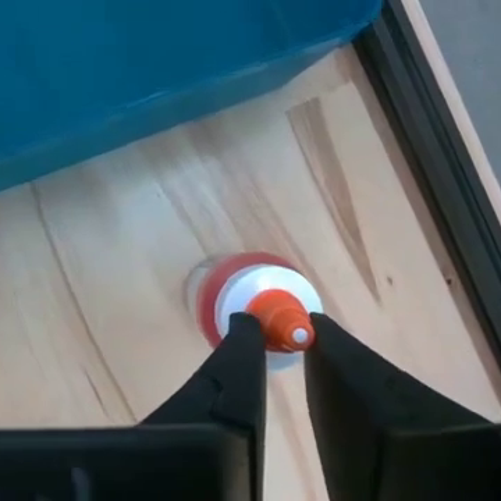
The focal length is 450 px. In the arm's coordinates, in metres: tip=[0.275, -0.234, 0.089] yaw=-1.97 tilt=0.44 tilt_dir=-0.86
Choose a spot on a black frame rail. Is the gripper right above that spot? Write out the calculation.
Black frame rail: pixel (461, 237)
Spot straight below the gripper: (217, 299)
Offset right in the picture ≈ 0.125 m
Offset up in the picture ≈ 0.031 m
Picture right, in the arm's axes = (cos(yaw), sin(yaw)) = (cos(-1.97), sin(-1.97)) = (-0.389, -0.921)
Picture up, in the arm's axes = (-sin(yaw), cos(yaw)) = (0.921, -0.389)
Move = offset right × picture right + offset up × picture up = 0.125 × (-0.389, -0.921) + 0.031 × (0.921, -0.389) = (-0.020, -0.127) m
Goal = tip + move = (0.275, -0.234) + (-0.020, -0.127) = (0.255, -0.361) m
Length of the move = √((-0.020)² + (-0.127)²) = 0.129 m
Lined up (within 0.02 m)? 0.129 ≥ 0.02, so no
